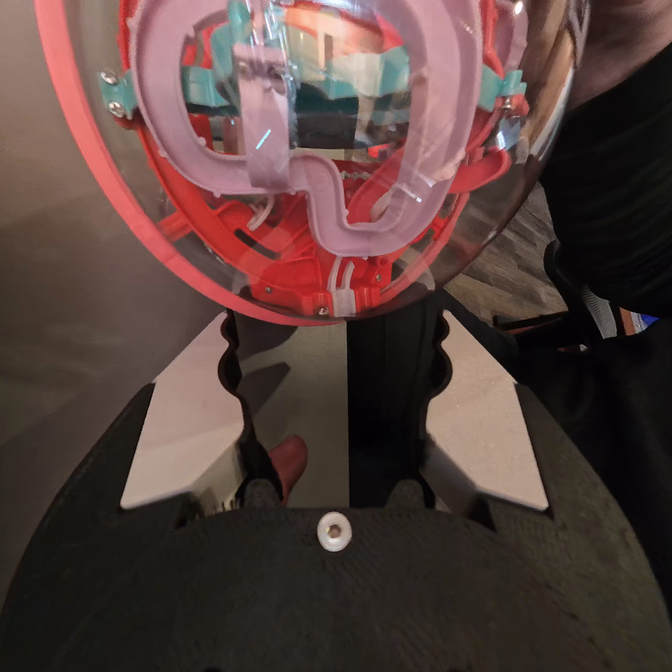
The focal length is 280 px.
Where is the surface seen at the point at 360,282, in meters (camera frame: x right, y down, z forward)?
(0.008, -0.018, 0.096)

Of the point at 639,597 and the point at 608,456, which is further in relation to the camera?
the point at 608,456

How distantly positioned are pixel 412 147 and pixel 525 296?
103.59 inches

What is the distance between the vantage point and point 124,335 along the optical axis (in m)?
0.14

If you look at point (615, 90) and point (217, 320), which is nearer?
point (217, 320)

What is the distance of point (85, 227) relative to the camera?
0.450 feet

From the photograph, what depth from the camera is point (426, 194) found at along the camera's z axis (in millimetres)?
73

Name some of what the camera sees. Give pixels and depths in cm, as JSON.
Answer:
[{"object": "maze ball", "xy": [313, 156], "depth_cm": 6.7}]

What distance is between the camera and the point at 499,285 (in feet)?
6.59

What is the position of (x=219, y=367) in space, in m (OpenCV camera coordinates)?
(-0.038, 0.010, 0.092)

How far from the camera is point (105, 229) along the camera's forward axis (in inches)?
5.57

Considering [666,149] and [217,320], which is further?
[666,149]

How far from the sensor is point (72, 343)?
127 mm

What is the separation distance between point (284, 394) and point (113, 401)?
0.282 feet

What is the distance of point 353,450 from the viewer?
31.2 centimetres

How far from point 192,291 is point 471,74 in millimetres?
153

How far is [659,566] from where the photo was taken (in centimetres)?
19.0

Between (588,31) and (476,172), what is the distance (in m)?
0.14
